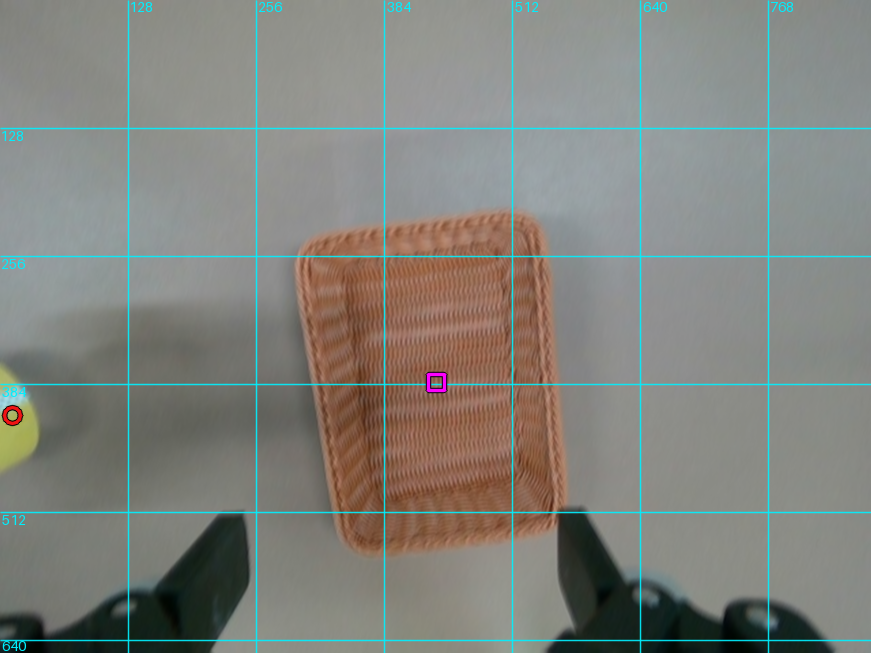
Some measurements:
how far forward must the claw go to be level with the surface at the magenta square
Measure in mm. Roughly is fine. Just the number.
416

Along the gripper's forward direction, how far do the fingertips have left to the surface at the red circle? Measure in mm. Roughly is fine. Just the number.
273

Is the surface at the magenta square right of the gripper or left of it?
right

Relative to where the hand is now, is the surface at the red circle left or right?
left

